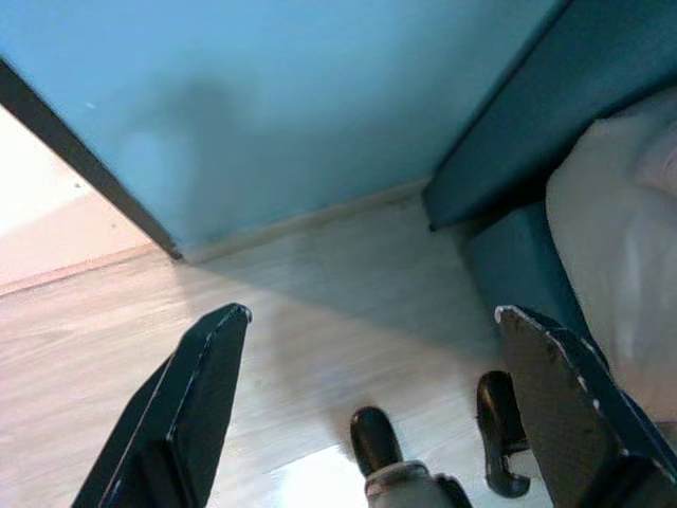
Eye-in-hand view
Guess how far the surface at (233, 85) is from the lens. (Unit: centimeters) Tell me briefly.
About 39.4 cm.
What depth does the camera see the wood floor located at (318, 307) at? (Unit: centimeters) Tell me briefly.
Somewhere near 75.6 cm.
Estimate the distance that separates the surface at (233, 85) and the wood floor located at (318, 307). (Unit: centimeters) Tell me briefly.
Around 44.3 cm.
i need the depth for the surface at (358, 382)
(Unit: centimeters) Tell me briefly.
I'd say 72.1 cm.
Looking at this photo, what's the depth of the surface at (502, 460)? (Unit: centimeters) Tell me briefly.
It's about 67.7 cm away.
